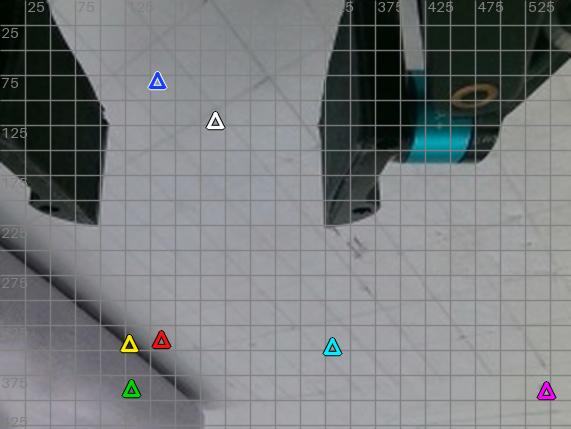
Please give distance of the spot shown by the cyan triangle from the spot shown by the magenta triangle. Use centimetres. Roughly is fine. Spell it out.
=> Eight centimetres
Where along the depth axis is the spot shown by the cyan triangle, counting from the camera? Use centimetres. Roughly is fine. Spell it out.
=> Twenty-one centimetres
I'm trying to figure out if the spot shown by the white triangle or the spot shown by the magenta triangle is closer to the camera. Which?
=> The spot shown by the white triangle
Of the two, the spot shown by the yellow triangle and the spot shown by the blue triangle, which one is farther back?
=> The spot shown by the yellow triangle
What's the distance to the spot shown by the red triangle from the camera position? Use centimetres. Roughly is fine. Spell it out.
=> Twenty-four centimetres
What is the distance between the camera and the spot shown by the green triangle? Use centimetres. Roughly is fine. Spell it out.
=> Twenty-four centimetres
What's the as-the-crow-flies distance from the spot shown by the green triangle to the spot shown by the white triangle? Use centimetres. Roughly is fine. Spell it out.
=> Fifteen centimetres
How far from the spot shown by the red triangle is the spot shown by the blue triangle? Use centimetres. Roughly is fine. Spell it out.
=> Fourteen centimetres
